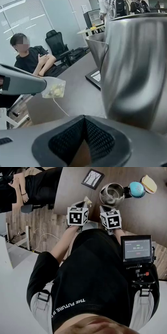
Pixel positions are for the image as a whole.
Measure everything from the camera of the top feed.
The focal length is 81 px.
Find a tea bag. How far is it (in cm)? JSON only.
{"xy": [53, 87], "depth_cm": 15.6}
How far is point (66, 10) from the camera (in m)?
2.46
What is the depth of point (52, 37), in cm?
220.0
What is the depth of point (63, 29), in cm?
261.4
